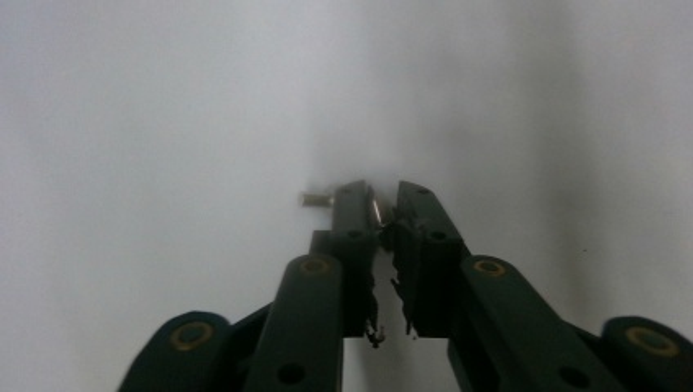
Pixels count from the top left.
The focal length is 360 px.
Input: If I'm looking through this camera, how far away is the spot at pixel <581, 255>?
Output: 11.4 cm.
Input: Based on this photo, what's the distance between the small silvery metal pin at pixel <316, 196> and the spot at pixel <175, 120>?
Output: 4.9 cm.
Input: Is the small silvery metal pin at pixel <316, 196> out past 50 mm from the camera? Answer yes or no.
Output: Yes.
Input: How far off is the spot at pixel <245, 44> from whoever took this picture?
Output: 10.7 cm.
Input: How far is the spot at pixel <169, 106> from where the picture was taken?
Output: 10.9 cm.
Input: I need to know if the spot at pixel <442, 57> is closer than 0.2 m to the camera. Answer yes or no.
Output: Yes.
